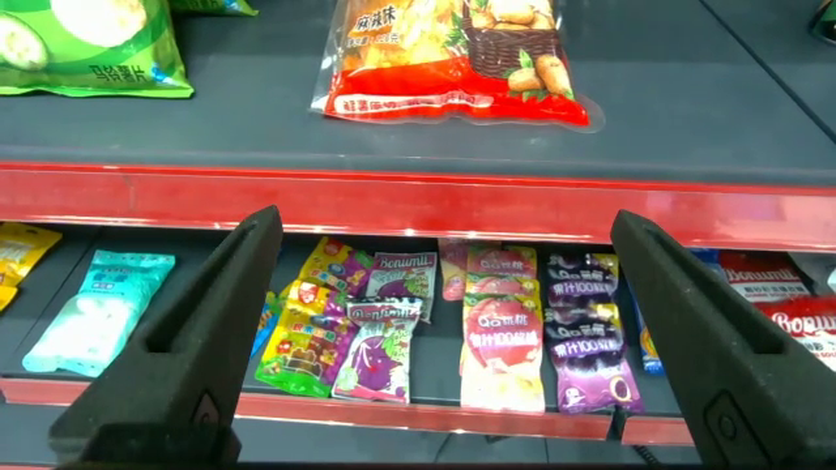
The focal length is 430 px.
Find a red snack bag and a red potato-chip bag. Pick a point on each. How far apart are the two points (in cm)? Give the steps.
Red snack bag: at (762, 274), depth ≈ 67.5 cm
Red potato-chip bag: at (431, 59), depth ≈ 27.5 cm
Gap in the image plane ≈ 55.9 cm
Depth gap = 67.5 - 27.5 = 40.0 cm
Distance = √(gap in the image plane² + depth gap²) = √(55.9² + 40.0²) = 68.7 cm
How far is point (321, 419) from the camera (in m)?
0.60
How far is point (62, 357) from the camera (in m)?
0.61
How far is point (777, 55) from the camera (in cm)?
35.3
